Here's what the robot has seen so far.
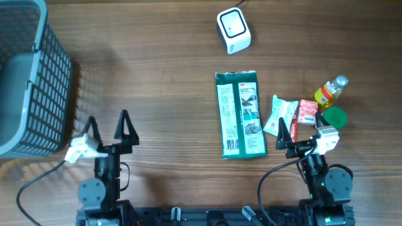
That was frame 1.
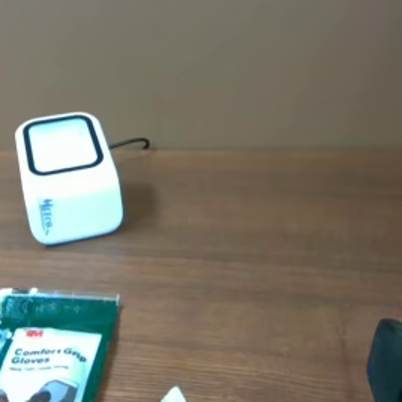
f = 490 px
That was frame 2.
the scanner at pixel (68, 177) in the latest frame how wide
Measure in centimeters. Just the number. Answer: 8.9
